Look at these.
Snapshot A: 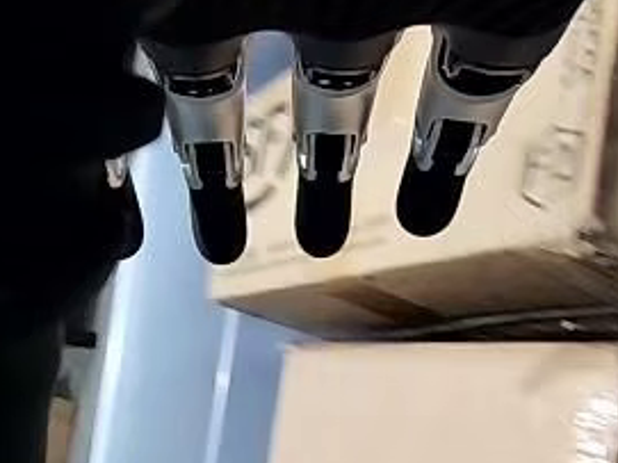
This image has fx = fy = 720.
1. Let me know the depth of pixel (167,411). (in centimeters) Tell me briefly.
It's 44.8 cm away.
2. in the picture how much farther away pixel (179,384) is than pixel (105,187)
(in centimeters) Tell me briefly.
By about 38.6 cm.
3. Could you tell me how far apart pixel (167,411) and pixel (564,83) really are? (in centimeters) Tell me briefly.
My estimate is 30.4 cm.
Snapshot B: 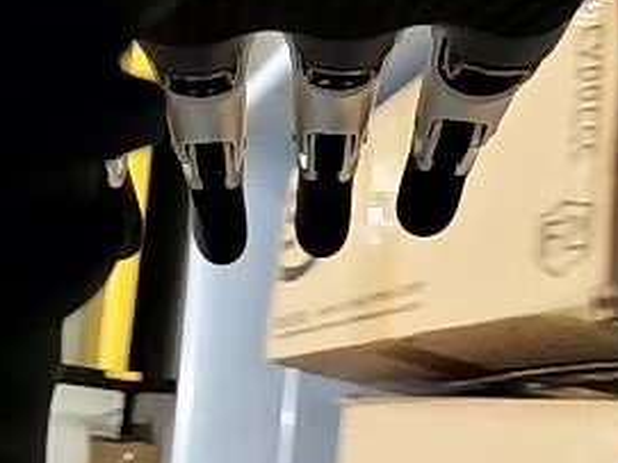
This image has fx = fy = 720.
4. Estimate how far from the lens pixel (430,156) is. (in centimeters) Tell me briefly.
It's about 14.6 cm away.
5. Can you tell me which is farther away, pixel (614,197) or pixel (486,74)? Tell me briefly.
It's pixel (614,197).
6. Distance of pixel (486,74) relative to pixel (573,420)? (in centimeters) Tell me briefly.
Around 20.8 cm, point to point.
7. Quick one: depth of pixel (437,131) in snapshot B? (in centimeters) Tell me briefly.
It's about 14.0 cm away.
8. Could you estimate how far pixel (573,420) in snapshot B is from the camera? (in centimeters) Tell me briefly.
Its depth is about 28.5 cm.
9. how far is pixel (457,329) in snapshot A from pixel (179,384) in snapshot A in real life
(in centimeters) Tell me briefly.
They're about 18.5 cm apart.
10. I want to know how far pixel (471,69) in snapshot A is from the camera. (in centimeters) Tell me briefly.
Pixel (471,69) in snapshot A sits about 11.8 cm away.
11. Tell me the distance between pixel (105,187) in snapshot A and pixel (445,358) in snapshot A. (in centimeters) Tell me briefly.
Around 27.3 cm.
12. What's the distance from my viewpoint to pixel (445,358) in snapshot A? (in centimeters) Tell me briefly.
I'd say 31.9 cm.
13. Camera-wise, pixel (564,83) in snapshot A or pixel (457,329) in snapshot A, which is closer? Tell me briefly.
Looks like pixel (564,83) in snapshot A.
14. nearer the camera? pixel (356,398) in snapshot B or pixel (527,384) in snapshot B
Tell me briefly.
Closer: pixel (527,384) in snapshot B
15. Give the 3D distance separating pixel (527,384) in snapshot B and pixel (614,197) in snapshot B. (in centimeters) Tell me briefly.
Roughly 12.9 cm.
